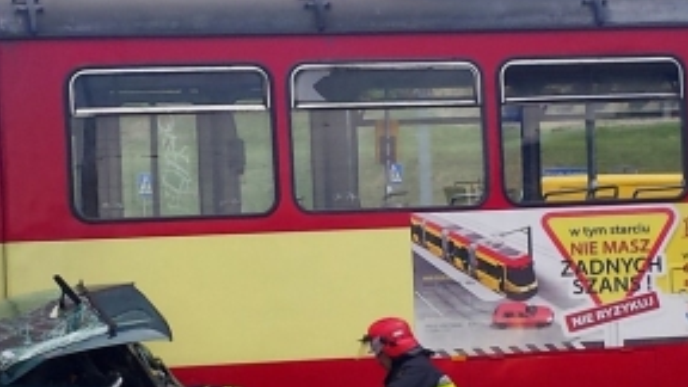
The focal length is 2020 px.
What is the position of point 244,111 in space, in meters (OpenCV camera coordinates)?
(-0.68, -0.57, 13.85)

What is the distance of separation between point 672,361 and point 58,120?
15.6 feet

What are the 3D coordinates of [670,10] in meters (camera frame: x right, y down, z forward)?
(2.36, -1.32, 15.00)

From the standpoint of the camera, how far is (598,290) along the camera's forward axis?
1457cm

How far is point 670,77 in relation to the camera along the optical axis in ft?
48.9

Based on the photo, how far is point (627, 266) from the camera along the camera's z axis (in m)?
14.6

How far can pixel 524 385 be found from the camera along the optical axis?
47.2 ft

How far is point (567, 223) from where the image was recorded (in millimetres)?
14497

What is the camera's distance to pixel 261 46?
13907 millimetres

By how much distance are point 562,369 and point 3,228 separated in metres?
4.11

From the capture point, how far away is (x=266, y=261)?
45.3ft

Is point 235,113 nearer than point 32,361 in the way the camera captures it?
No

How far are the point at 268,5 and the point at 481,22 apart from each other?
1554 mm

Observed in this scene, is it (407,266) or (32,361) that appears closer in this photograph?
(32,361)

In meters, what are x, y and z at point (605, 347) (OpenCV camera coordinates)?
(1.86, 1.10, 14.57)

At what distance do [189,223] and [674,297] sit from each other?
363 cm

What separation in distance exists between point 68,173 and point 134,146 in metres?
0.50

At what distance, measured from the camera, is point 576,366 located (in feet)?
47.6

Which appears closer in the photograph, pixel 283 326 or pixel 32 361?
pixel 32 361

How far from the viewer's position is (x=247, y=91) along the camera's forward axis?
13.9 m

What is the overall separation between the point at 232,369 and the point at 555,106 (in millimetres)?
2994
